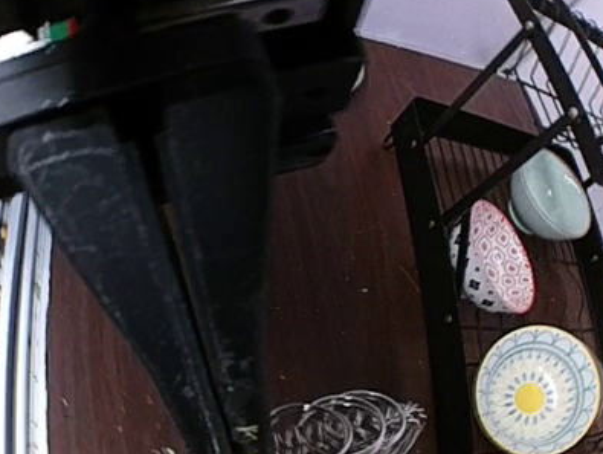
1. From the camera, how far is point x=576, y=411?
Estimated at 0.426 m.
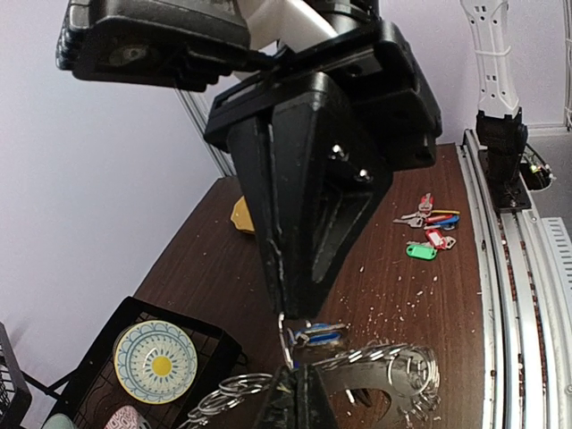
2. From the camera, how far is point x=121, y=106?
Estimated at 0.628 m.
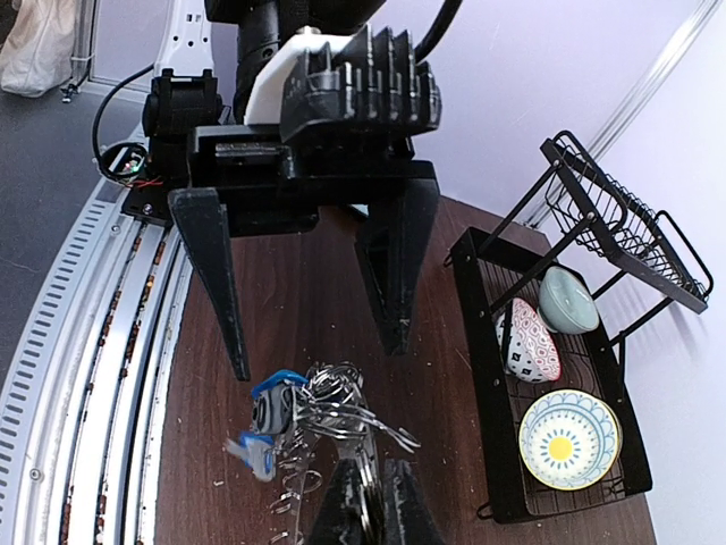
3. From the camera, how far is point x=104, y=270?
Estimated at 0.337 m.
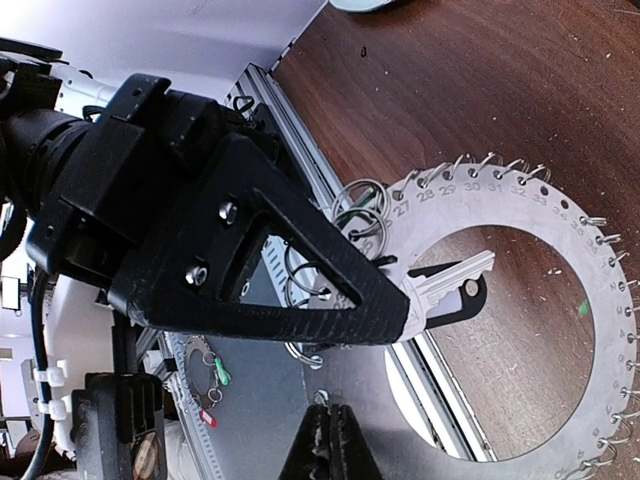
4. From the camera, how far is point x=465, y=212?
Estimated at 0.117 m.
